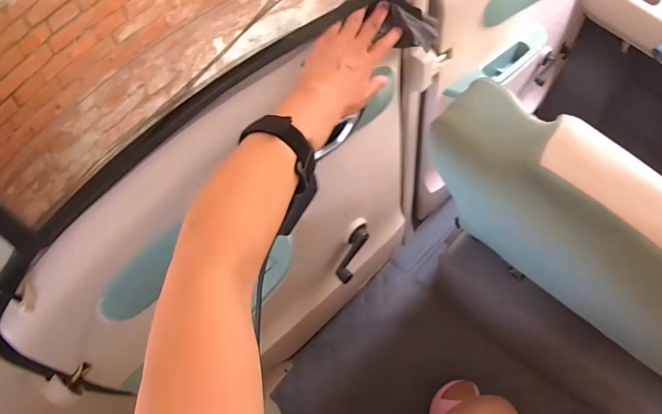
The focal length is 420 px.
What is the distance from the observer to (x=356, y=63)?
1.422ft

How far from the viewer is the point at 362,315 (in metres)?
1.023

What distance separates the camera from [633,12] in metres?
0.777

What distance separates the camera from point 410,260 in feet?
3.563

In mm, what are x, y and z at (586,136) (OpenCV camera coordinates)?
(209, -59, 297)

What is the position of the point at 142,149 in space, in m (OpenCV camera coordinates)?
(-0.195, -0.054, 0.394)

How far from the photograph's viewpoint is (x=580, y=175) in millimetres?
289

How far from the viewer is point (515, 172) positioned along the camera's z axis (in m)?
0.349

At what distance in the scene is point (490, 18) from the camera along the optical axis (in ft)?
2.074

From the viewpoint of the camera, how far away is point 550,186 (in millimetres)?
318

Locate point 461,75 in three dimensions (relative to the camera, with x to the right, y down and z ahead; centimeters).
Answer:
(22.1, -23.2, 68.4)

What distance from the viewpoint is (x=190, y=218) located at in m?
0.289
